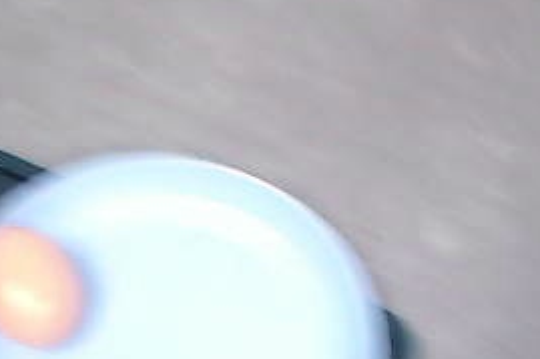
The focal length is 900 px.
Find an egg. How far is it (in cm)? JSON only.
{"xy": [27, 285], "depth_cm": 39.9}
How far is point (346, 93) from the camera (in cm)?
54.5
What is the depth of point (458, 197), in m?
0.51
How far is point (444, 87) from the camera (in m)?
0.56
